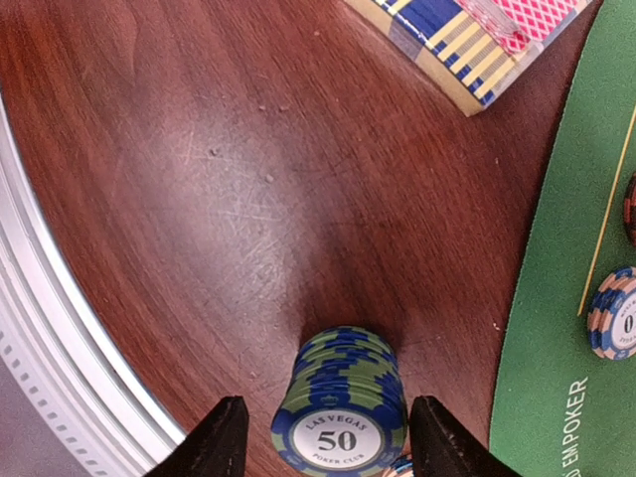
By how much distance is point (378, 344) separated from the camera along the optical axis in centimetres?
11.2

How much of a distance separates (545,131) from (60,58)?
8.58 inches

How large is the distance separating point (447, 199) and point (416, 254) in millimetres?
23

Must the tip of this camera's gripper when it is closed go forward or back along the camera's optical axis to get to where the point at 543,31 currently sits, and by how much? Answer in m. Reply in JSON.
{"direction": "back", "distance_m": 0.027}

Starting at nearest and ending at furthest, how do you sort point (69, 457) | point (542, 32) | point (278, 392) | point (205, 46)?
point (542, 32)
point (205, 46)
point (278, 392)
point (69, 457)

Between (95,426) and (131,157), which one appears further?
(95,426)

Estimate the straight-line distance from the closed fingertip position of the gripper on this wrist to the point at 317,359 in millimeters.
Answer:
19

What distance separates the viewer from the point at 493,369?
12.3cm

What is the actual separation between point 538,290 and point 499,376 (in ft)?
0.132

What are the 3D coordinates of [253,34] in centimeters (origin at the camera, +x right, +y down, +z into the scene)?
(-2.5, -7.4, 10.7)

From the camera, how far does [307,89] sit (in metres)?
0.109

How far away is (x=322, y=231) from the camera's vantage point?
119 millimetres

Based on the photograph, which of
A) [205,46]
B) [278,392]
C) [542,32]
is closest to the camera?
[542,32]

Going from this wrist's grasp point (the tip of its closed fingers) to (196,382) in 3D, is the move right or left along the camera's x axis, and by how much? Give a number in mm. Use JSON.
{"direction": "left", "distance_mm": 60}

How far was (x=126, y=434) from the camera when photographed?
15.2 cm

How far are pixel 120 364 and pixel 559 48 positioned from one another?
0.803 ft

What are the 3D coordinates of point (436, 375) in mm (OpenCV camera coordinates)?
(47, 57, 126)

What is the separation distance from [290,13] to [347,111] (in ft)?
0.144

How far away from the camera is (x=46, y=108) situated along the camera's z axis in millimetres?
120

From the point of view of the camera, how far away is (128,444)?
15.4 centimetres

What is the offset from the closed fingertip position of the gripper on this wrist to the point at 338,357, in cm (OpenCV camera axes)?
(0.3, -1.8, 0.6)

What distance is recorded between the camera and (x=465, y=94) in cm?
9.2

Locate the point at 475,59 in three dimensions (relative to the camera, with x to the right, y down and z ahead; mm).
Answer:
(45, -52, 84)

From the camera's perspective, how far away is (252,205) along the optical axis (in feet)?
0.392

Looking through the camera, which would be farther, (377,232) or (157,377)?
(157,377)

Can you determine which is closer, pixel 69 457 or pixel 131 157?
pixel 131 157

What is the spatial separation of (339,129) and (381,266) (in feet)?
0.165
